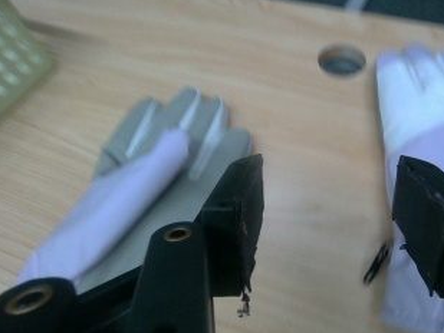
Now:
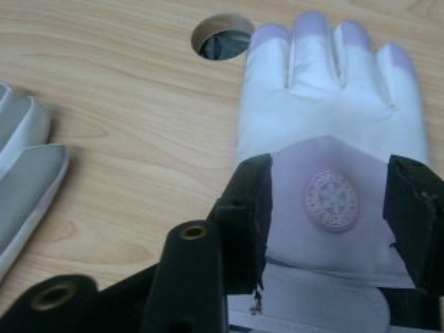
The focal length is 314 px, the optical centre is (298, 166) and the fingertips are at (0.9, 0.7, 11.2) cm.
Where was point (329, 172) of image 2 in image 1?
out of view
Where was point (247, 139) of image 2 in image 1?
[397, 124]
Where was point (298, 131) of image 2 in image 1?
[435, 117]
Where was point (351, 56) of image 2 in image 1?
out of view
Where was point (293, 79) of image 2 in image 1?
[422, 85]
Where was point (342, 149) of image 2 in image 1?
out of view
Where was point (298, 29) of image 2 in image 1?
[412, 54]
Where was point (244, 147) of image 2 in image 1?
[395, 129]
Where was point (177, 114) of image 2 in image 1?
[320, 113]
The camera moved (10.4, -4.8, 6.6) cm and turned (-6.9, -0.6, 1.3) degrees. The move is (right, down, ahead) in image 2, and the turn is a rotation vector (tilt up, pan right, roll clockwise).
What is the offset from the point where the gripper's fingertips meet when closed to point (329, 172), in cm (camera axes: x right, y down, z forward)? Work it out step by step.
Same point in image 1: out of view, so can't triangulate
Depth: about 15.0 cm
Right of the camera = (x - centre x) * depth / focal length = (329 - 298) * 15.0 / 314 = 1.5 cm
Down from the camera = (y - centre y) * depth / focal length = (172 - 166) * 15.0 / 314 = 0.3 cm
Offset = (right, down, depth) - fingertips = (1.5, 0.3, 15.0) - (0.9, 0.7, 11.2) = (0.6, -0.4, 3.8) cm
If I closed now, would that point be between the fingertips? no
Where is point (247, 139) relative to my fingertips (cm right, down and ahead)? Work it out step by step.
Same point in image 1: (397, 124)
Lens distortion: small
With the camera's turn undone = (397, 124) rotated by (6.9, 0.6, -1.3) degrees = (402, 82)
Parallax in x = 402 - 247 = 155 px
Pixels from centre = 402 - 298 = 104 px
Depth = (focal length * move right - pixels from centre * move ahead) / parallax = (314 * 10.4 - 104 * 6.6) / 155 = (3265.6 - 686.4) / 155 = 2579.2 / 155 = 16.6 cm
Right of the camera = (x - centre x) * depth / focal length = (247 - 298) * 16.6 / 314 = -2.7 cm
Down from the camera = (y - centre y) * depth / focal length = (139 - 166) * 16.6 / 314 = -1.4 cm
Offset = (right, down, depth) - fingertips = (-2.7, -1.4, 16.6) - (0.9, 0.7, 11.2) = (-3.6, -2.1, 5.4) cm
If I closed now, would that point be between the fingertips? no
